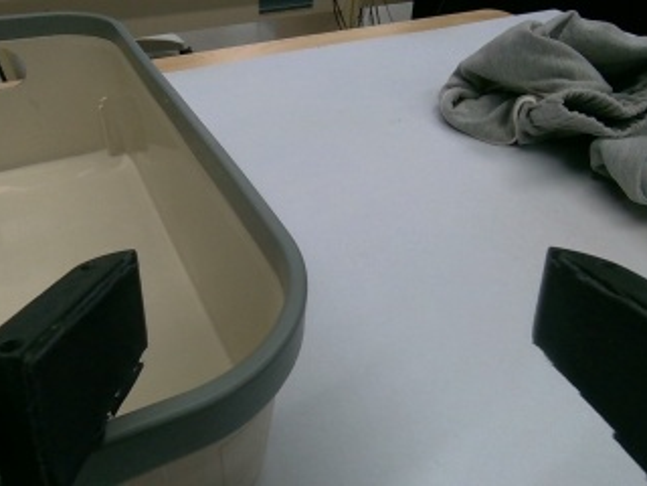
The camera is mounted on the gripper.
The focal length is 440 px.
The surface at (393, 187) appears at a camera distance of 11.4 in.
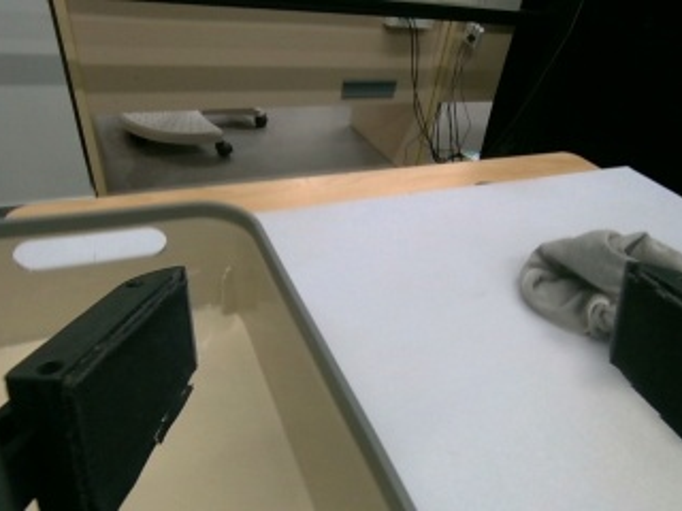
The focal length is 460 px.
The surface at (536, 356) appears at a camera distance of 13.8 in.
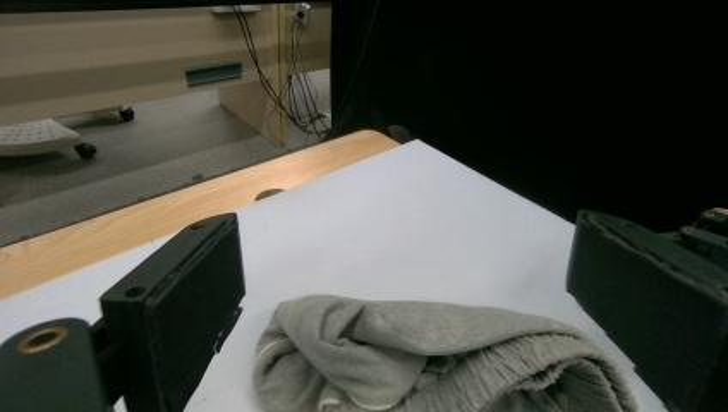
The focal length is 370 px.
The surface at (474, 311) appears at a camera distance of 9.9 in.
